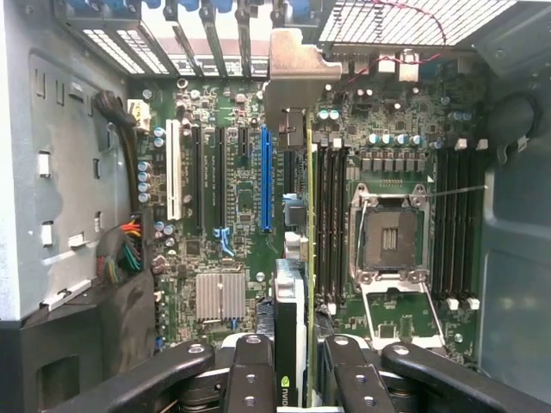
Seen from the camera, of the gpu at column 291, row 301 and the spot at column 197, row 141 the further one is the spot at column 197, row 141.
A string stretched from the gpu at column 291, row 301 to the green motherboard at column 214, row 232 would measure 18.7 cm.
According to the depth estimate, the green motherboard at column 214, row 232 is 30.1 cm from the camera.
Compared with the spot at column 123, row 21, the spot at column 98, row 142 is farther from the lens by 5.4 cm.
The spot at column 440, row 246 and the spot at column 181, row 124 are 26.5 cm apart.
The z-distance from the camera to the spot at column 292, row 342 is 12.2 cm.
